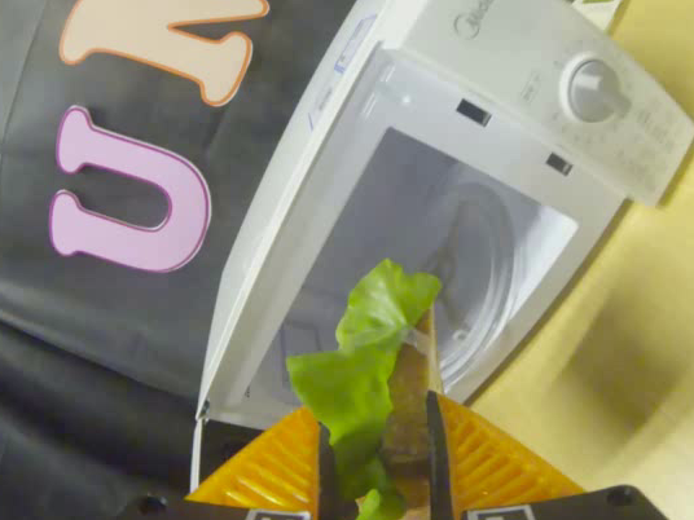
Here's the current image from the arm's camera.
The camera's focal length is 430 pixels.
The spot at pixel (x=497, y=314) appears at a camera distance of 34.6 cm.
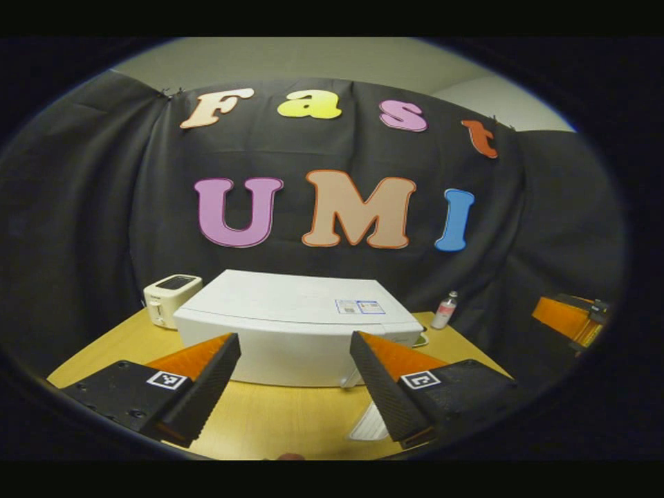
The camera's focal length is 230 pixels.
The cream toaster at (x=171, y=297) appears at a camera distance of 47.1 cm.
